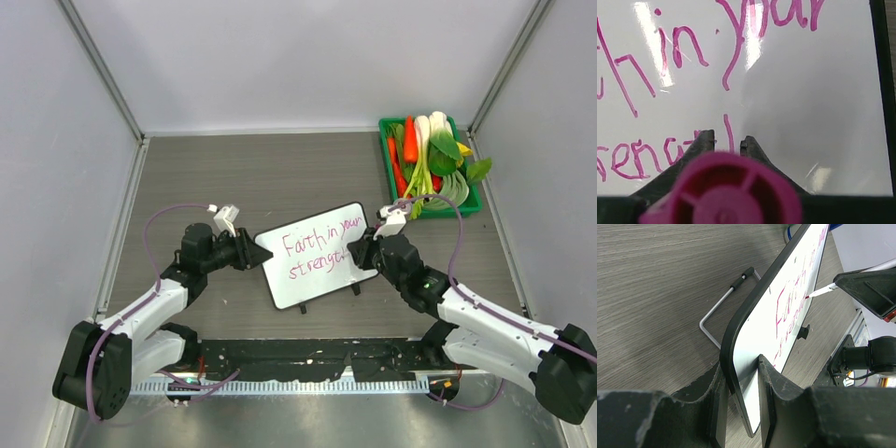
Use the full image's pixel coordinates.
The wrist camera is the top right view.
Pixel (757, 41) has a depth from the camera of 16.2cm.
Taking depth into account, pixel (619, 37) and pixel (678, 55) are 3.5cm apart.
From the viewpoint of this photo, pixel (678, 55) is 17.6cm away.
The distance between the camera and pixel (894, 115) comes out to 16.1cm.
Pixel (859, 98) lies at a distance from pixel (894, 115) of about 1.7cm.
